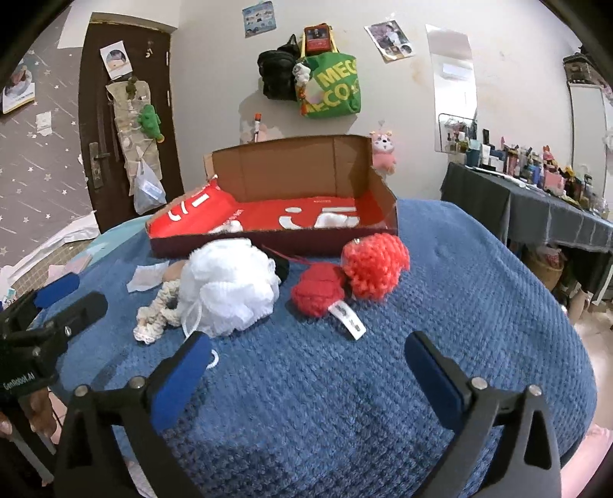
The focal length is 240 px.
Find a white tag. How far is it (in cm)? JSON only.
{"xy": [351, 316], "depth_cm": 17.8}
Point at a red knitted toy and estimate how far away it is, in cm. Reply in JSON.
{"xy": [368, 268], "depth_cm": 19.0}
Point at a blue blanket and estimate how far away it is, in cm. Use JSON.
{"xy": [345, 383], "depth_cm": 13.9}
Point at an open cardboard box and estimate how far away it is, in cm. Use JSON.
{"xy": [268, 241], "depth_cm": 27.2}
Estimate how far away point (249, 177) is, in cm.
49.3
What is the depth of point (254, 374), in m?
0.151
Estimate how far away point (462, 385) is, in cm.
6.0
